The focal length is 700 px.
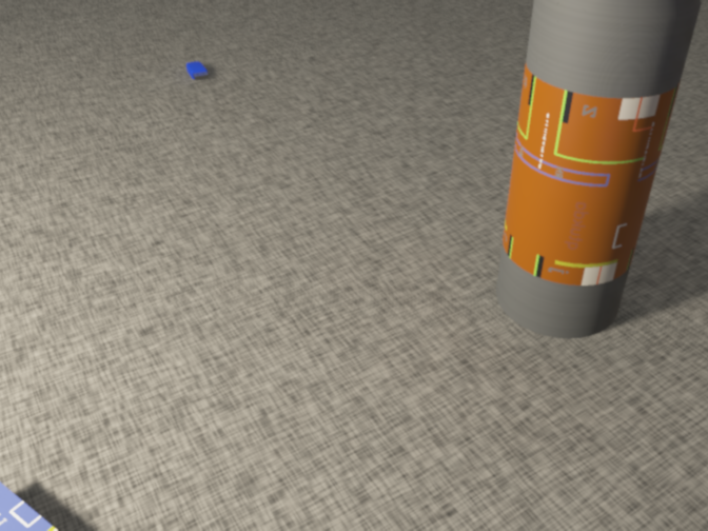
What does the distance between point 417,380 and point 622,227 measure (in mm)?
137

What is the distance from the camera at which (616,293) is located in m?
0.40

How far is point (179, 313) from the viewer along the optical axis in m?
0.43

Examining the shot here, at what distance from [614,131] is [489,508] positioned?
0.19 metres

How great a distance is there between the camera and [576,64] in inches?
12.38

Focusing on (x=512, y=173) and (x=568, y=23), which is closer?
(x=568, y=23)

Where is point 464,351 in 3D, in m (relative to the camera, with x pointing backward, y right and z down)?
(-0.400, 0.063, 0.049)

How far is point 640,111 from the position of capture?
321 mm

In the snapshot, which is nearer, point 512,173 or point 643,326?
point 512,173

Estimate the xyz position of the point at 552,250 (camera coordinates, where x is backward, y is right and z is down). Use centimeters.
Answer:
(-37.4, 10.7, -0.8)

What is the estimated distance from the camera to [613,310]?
406mm

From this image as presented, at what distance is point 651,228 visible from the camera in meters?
0.50

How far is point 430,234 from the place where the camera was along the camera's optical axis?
495mm

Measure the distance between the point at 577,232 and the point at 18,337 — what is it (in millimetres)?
322

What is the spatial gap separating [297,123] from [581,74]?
1.190ft

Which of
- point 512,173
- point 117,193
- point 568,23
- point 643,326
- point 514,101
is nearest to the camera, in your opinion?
point 568,23

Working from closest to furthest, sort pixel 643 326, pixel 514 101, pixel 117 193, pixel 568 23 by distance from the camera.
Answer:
pixel 568 23
pixel 643 326
pixel 117 193
pixel 514 101

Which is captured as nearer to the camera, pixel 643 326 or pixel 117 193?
pixel 643 326

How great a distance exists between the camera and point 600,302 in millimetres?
392

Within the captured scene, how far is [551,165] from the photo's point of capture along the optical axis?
34.9cm

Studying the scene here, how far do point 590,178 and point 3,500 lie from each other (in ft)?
1.00

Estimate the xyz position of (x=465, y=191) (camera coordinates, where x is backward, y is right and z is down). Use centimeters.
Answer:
(-54.2, 8.7, -5.8)

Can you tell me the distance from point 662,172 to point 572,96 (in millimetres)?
281
